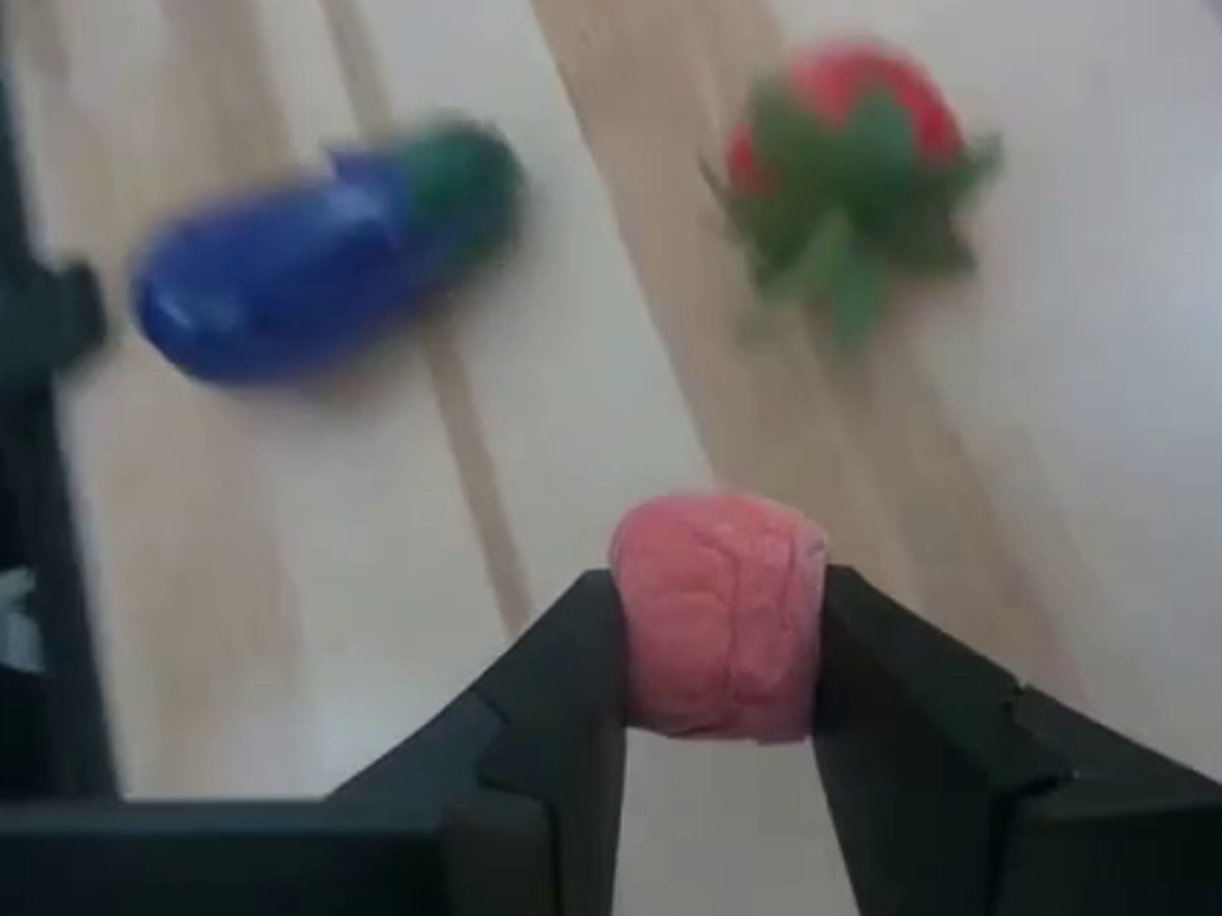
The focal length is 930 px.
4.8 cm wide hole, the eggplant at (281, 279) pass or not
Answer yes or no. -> yes
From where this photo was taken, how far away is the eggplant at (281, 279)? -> That's 15.6 cm.
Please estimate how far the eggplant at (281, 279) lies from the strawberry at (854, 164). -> Around 9.5 cm.
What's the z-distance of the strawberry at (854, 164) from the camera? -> Somewhere near 11.5 cm.
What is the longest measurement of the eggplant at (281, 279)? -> About 7.1 cm.
